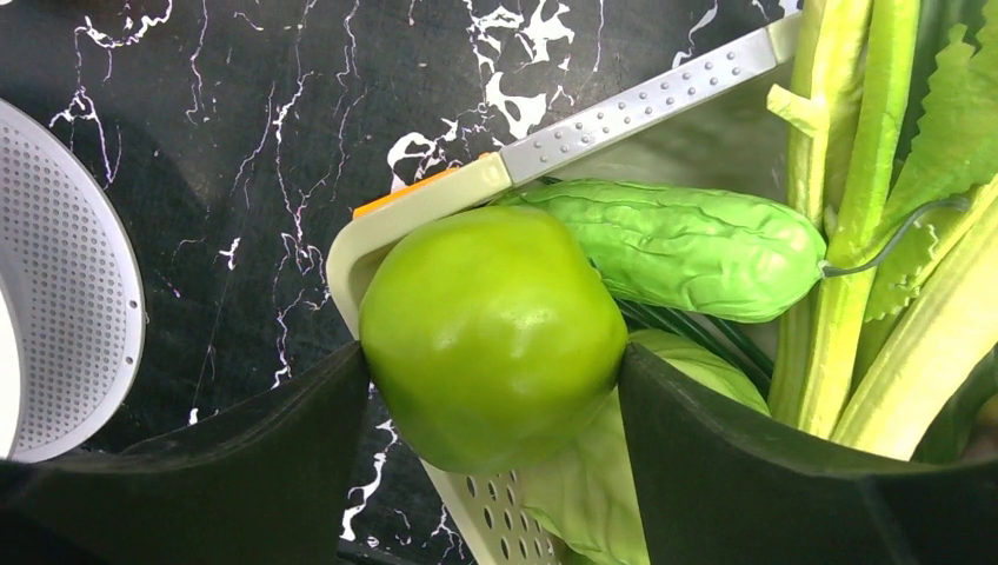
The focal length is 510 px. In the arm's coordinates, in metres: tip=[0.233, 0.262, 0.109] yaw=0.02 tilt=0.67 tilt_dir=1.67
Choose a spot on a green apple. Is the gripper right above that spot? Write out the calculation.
Green apple: pixel (488, 330)
Going straight down, the gripper lands at: (493, 353)
Error right in the picture ≈ 0.000 m
Error up in the picture ≈ 0.016 m
Picture right, in the arm's axes = (cos(yaw), sin(yaw)) = (cos(0.02), sin(0.02)) = (1.000, 0.020)
Picture up, in the arm's axes = (-sin(yaw), cos(yaw)) = (-0.020, 1.000)
Move = error right · picture right + error up · picture up = 0.000 · (1.000, 0.020) + 0.016 · (-0.020, 1.000) = (0.000, 0.016) m
New position = tip + move = (0.233, 0.262) + (0.000, 0.016) = (0.233, 0.278) m
Distance to move = √(0.000² + 0.016²) = 0.016 m
Lined up (within 0.02 m)? 0.016 < 0.02, so yes
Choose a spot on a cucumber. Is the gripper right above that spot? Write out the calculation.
Cucumber: pixel (683, 247)
Going straight down, the gripper lands at: (493, 353)
Error right in the picture ≈ 0.056 m
Error up in the picture ≈ 0.030 m
Picture right, in the arm's axes = (cos(yaw), sin(yaw)) = (cos(0.02), sin(0.02)) = (1.000, 0.020)
Picture up, in the arm's axes = (-sin(yaw), cos(yaw)) = (-0.020, 1.000)
Move = error right · picture right + error up · picture up = 0.056 · (1.000, 0.020) + 0.030 · (-0.020, 1.000) = (0.055, 0.031) m
New position = tip + move = (0.233, 0.262) + (0.055, 0.031) = (0.288, 0.293) m
Distance to move = √(0.055² + 0.031²) = 0.063 m
Lined up (within 0.02 m)? 0.063 ≥ 0.02, so no
